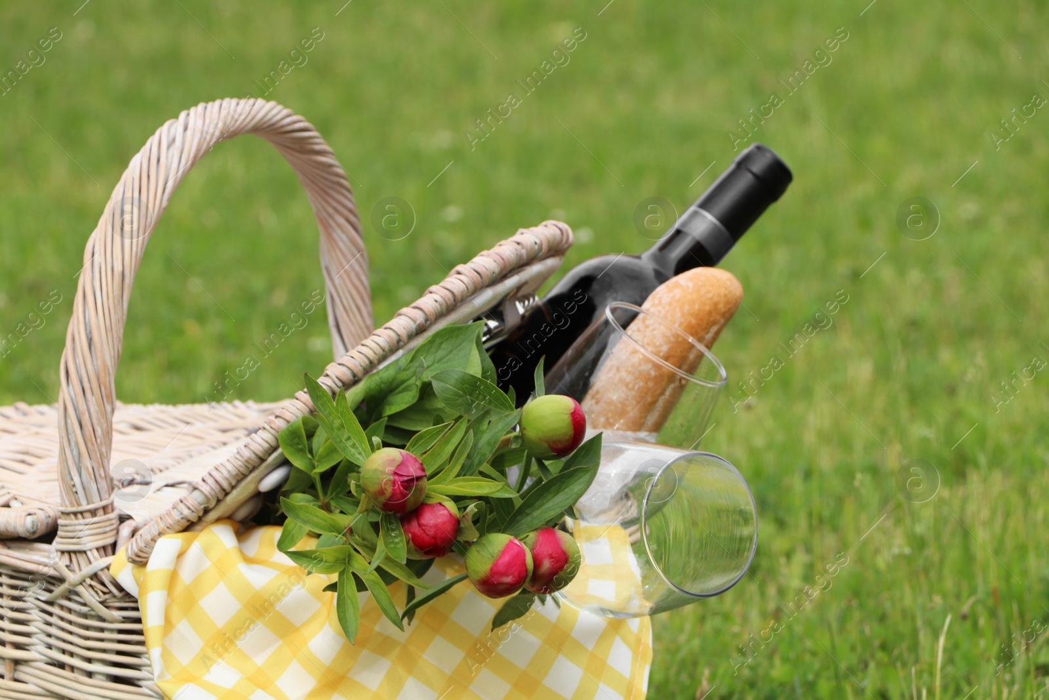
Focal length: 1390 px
### distance from camera to the baguette loaf? Roughly is fine.
about 36 inches

### Camera distance of the basket handle? Roughly is fine.
about 35 inches

### Do you think the wine bottle or the wine glass @ column 659, row 530 is closer to the camera?
the wine glass

### How far is point column 770, row 543 from me, looking through this camera? Roughly is fine.
about 54 inches

